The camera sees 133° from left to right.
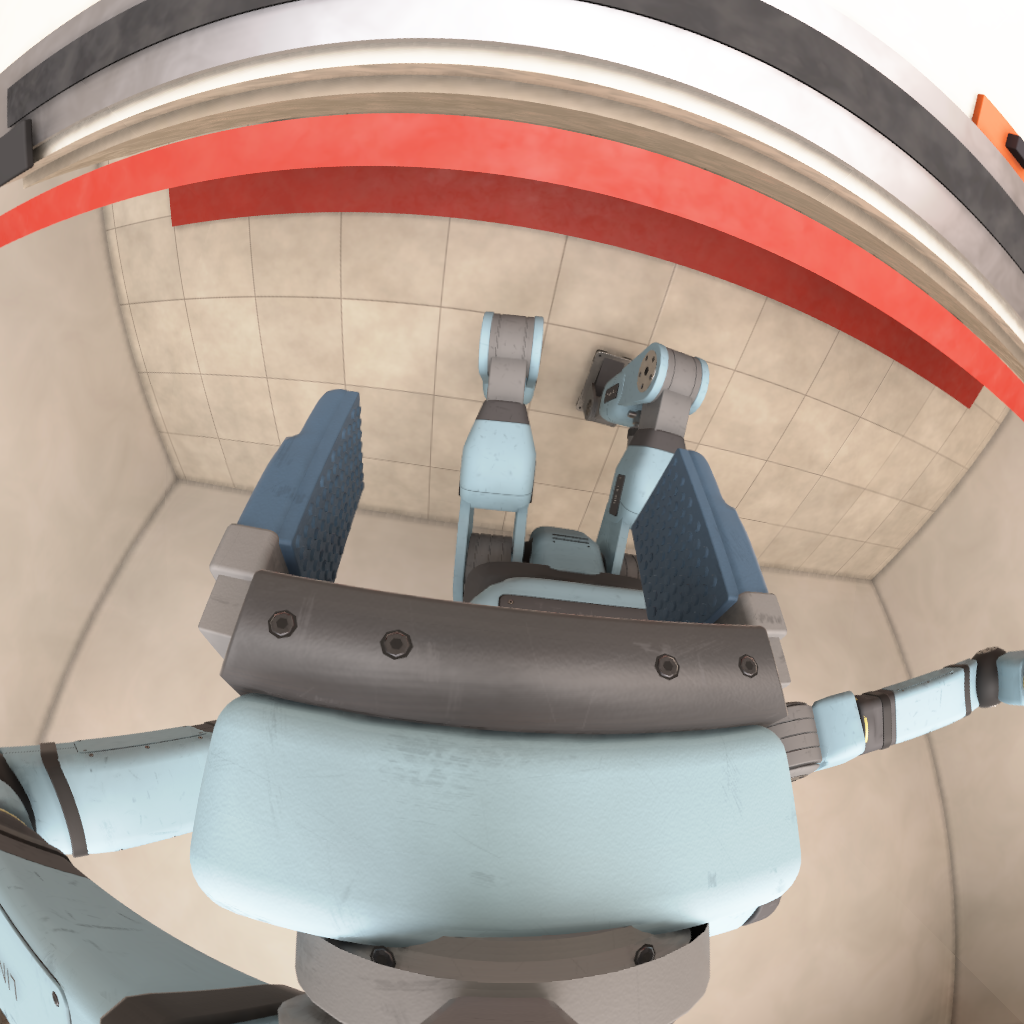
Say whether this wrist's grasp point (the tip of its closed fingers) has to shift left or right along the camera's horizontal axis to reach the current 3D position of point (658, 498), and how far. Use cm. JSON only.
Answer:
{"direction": "right", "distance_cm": 4.5}

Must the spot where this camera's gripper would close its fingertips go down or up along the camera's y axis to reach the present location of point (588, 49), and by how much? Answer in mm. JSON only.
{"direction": "up", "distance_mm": 337}

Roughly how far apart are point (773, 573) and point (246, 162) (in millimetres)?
2427

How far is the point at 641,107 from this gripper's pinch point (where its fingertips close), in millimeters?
419

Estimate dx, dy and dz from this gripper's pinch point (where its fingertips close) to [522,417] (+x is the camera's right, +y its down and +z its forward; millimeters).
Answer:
(19, -160, 669)

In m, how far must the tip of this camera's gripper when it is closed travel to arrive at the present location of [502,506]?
0.690

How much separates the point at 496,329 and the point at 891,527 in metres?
2.312

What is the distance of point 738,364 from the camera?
126.1 cm

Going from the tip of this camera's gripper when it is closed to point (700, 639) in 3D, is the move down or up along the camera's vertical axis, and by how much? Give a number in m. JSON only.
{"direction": "down", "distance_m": 0.036}

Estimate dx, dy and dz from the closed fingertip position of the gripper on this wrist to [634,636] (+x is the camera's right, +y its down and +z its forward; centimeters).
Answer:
(2.0, 3.4, -6.1)

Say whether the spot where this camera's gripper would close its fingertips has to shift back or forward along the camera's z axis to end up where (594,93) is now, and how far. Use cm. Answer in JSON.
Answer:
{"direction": "forward", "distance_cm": 14.0}

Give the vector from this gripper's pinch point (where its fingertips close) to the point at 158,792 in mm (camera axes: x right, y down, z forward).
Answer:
(-272, 229, 81)

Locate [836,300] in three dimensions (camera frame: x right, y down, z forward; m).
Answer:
(1.033, -0.673, 1.025)

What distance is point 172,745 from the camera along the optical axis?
0.798ft

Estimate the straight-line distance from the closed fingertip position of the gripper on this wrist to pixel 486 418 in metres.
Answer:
0.682

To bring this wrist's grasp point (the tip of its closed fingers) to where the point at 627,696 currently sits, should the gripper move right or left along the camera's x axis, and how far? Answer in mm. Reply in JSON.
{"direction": "right", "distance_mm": 17}

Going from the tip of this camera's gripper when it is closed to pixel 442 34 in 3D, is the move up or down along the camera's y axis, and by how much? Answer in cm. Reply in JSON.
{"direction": "up", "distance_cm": 35.2}

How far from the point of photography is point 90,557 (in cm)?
118.8

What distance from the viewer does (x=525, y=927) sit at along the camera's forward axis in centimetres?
3.7

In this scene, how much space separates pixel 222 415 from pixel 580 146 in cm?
174.8
